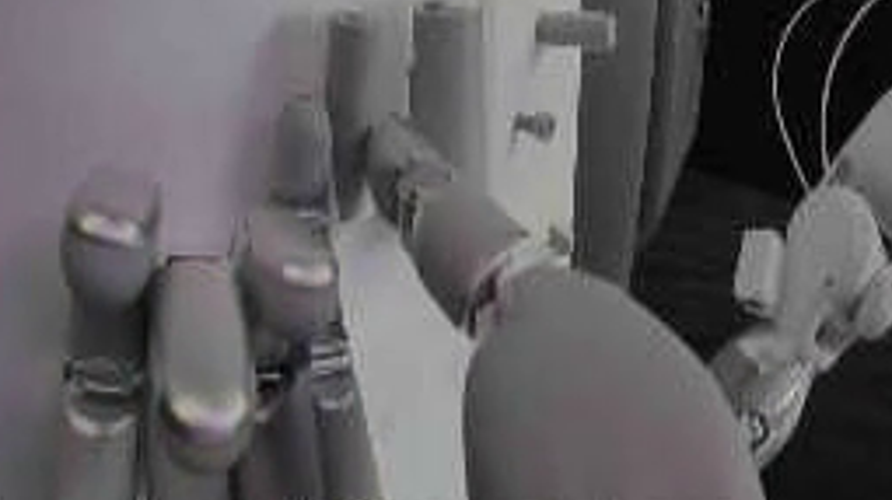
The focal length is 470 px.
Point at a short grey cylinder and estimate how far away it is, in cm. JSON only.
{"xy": [446, 92], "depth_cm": 14.8}
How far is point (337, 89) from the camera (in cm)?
13.6
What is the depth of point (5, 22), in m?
0.072
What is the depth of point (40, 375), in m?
0.090
